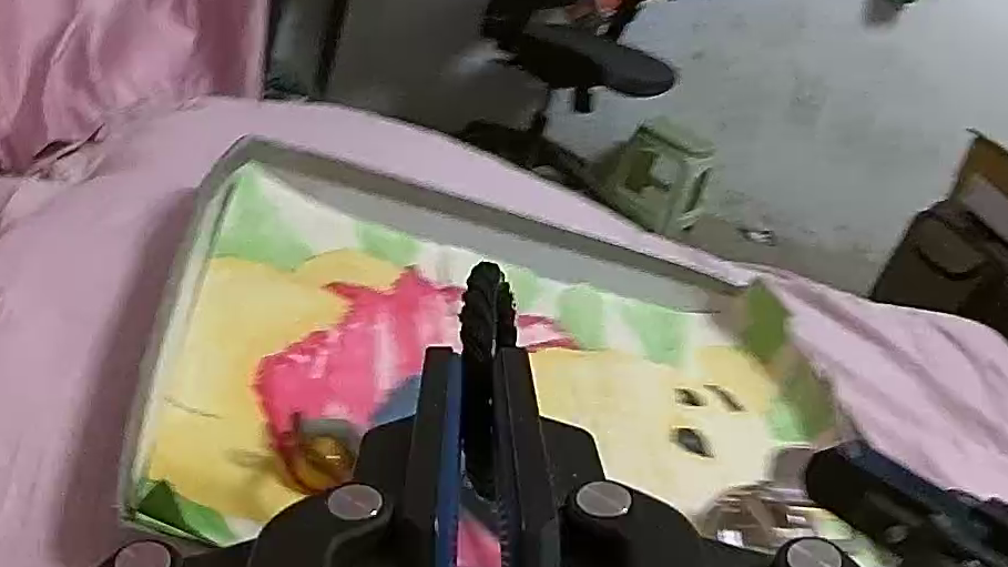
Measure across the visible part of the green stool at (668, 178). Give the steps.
Physical size: about 30.0 cm
Endpoints: (619, 152), (702, 197)
Size in the image = sqrt((702 - 619)^2 + (197 - 152)^2) = 94 px
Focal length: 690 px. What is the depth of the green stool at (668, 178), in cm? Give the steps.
Depth = focal length * physical size / size in the image = 690 * 30.0 / 94 = 220.2 cm
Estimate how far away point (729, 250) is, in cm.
231.9
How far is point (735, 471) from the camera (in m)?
0.304
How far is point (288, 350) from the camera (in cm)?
26.6
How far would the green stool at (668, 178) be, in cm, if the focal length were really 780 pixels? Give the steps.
Depth = focal length * physical size / size in the image = 780 * 30.0 / 94 = 248.9 cm
